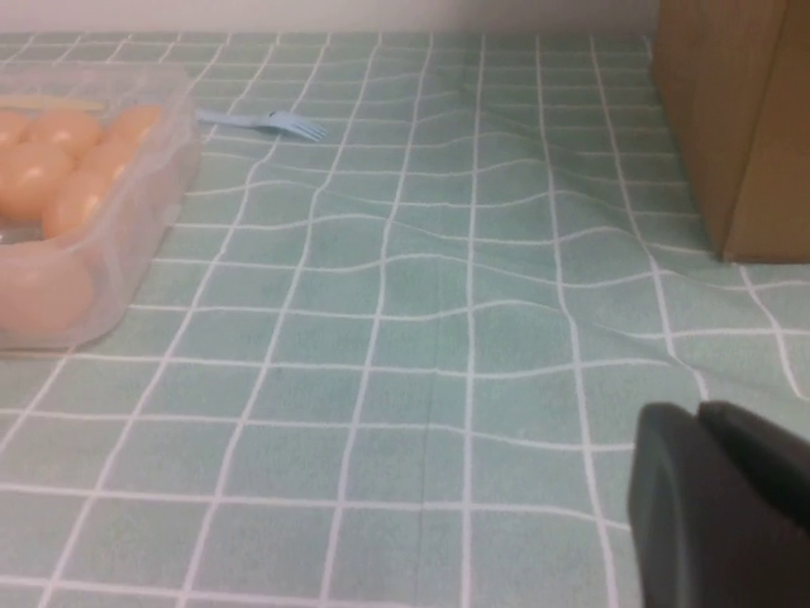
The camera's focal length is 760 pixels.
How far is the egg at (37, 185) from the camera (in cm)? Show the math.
Physical size ≈ 4.5 cm
Endpoints: (37, 143), (37, 219)
Size in pixels = 219 - 143 = 76 px
Distance = focal length * physical size / size in pixels = 760 * 4.5 / 76 = 45.0 cm
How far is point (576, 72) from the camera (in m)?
0.649
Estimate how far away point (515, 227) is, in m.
0.453
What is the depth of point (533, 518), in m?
0.282
